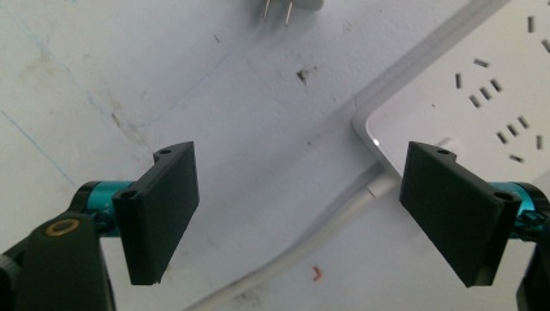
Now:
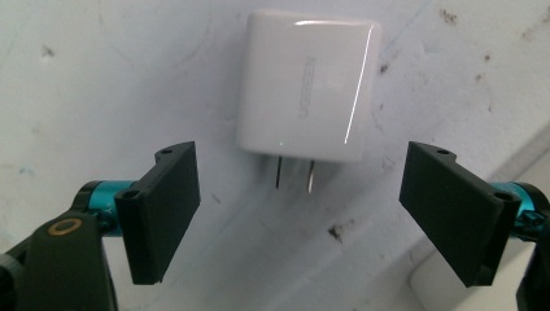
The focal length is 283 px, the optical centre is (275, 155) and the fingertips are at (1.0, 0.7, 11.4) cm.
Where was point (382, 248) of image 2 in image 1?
[334, 92]
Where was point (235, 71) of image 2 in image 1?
out of view
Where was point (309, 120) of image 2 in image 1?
out of view
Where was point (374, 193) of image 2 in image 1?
[334, 48]
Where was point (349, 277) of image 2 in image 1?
[308, 114]
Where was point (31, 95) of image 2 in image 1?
out of view
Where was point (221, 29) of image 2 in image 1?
out of view
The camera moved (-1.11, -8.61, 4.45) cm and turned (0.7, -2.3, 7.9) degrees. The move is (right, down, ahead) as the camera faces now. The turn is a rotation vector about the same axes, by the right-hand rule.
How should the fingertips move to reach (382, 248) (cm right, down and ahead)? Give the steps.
Match in image 1: (334, 92)
Lens distortion: small
Corrected for the turn = (334, 92) rotated by (-0.7, 2.3, -7.9) degrees = (337, 87)
Parallax in y = 87 - 248 = -161 px
Pixels from centre = 87 - 155 = -68 px
Depth = (focal length · move down - pixels from centre · move ahead) / parallax = (283 · (-8.61) - (-68) · 4.45) / (-161) = (-2436.63 - (-302.6)) / (-161) = -2134.03 / (-161) = 13.3 cm
Right of the camera = (x - centre x) · depth / focal length = (382 - 275) · 13.3 / 283 = 5.0 cm
Down from the camera = (y - centre y) · depth / focal length = (248 - 155) · 13.3 / 283 = 4.4 cm
Offset = (right, down, depth) - fingertips = (5.0, 4.4, 13.3) - (1.0, 0.7, 11.4) = (4.0, 3.7, 1.9) cm
Between the fingers? no
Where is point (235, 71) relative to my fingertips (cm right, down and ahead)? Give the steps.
Match in image 1: out of view, so can't triangulate
Estimated depth ≈ 12.2 cm
Right of the camera = (x - centre x) · depth / focal length = (235 - 275) · 12.2 / 283 = -1.7 cm
Down from the camera = (y - centre y) · depth / focal length = (71 - 155) · 12.2 / 283 = -3.6 cm
Offset = (right, down, depth) - fingertips = (-1.7, -3.6, 12.2) - (1.0, 0.7, 11.4) = (-2.7, -4.3, 0.8) cm
Between the fingers? no
